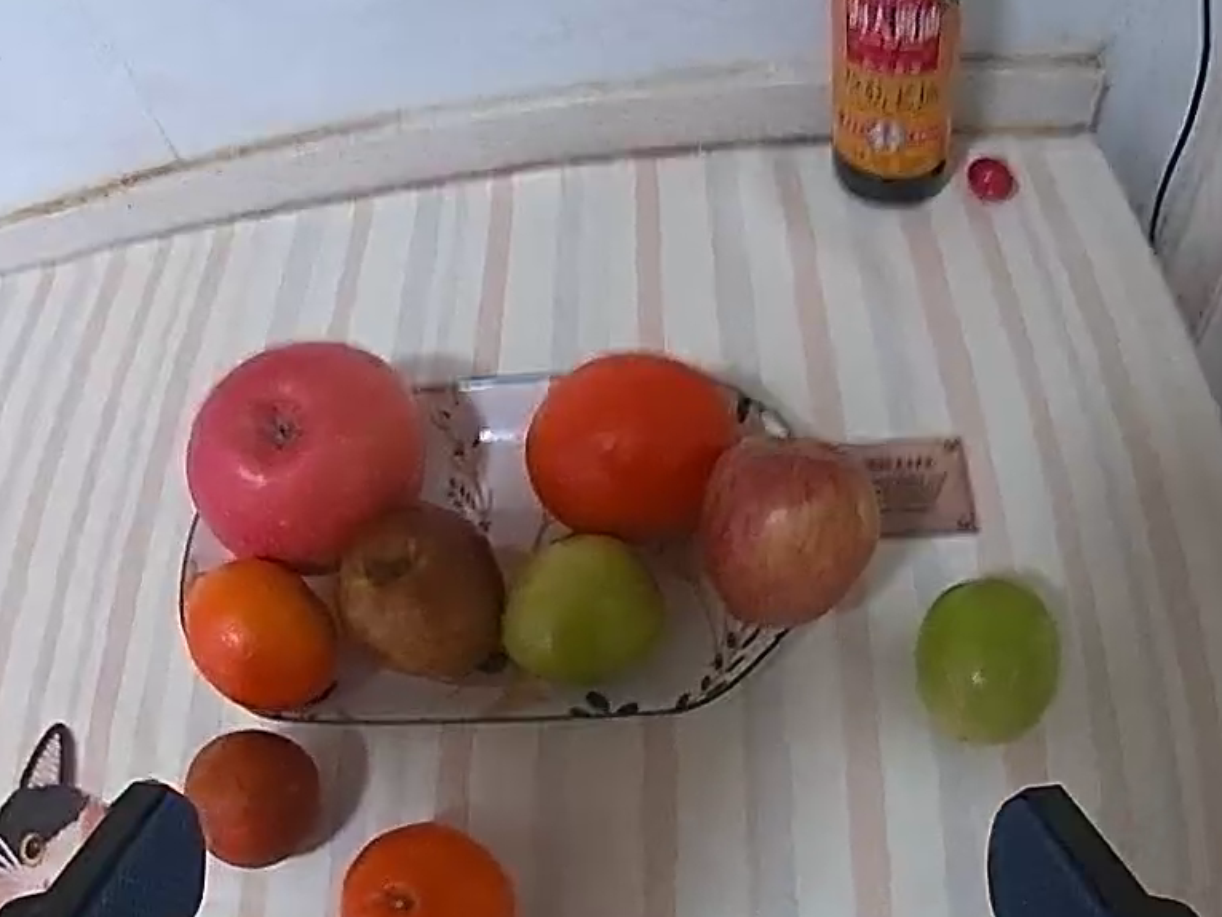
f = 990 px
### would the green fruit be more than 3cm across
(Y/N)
Y

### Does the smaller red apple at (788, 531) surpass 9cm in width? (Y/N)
N

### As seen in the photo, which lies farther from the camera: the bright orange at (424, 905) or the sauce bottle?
The sauce bottle

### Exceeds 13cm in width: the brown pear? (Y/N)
N

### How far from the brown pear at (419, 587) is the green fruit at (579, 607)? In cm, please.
Approximately 5.8cm

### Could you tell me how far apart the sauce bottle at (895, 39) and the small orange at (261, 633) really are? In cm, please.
Approximately 37.1cm

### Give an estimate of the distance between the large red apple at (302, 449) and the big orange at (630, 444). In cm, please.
Approximately 12.5cm

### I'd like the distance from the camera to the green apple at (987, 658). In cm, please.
Approximately 32.4cm

